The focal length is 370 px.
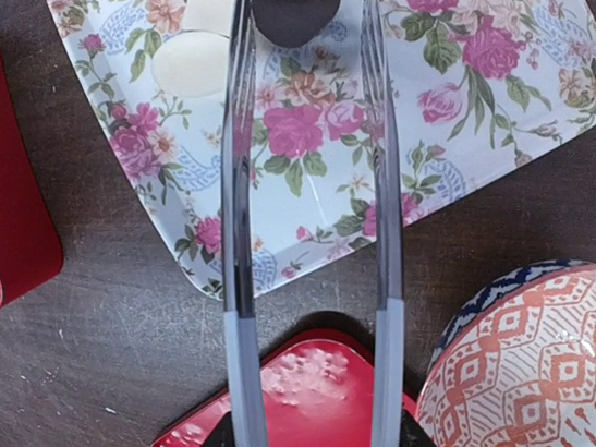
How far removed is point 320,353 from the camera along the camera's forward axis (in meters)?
0.18

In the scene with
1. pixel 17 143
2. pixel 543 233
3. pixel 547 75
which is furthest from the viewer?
pixel 17 143

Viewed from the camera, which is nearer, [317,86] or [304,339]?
[317,86]

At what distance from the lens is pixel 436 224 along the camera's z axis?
0.15 metres

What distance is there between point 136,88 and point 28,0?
0.12 m

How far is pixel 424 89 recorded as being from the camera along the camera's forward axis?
0.14 meters

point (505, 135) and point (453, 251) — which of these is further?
point (453, 251)

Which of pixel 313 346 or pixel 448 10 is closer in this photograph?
pixel 448 10

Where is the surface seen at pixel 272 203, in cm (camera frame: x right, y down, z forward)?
(-1.1, -0.9, 16.2)

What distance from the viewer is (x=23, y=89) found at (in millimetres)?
173

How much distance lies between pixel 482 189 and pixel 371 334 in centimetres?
8.6

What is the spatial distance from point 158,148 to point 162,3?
0.07 m

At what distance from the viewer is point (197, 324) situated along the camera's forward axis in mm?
190

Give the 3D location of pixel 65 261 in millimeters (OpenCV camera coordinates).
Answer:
(-143, 23, 197)

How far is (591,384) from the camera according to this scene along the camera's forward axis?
0.430 ft

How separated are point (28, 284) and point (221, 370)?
0.12 metres

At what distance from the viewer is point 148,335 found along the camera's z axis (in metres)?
0.20

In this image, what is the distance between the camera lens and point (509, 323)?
0.15 m

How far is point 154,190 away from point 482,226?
0.489ft

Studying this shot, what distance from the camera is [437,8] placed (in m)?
0.13

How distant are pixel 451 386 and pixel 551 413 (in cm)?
6.3

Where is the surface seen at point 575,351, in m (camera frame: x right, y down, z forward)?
(0.139, 0.064, 0.141)

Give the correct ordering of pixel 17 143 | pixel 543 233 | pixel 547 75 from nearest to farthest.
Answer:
pixel 547 75 → pixel 543 233 → pixel 17 143
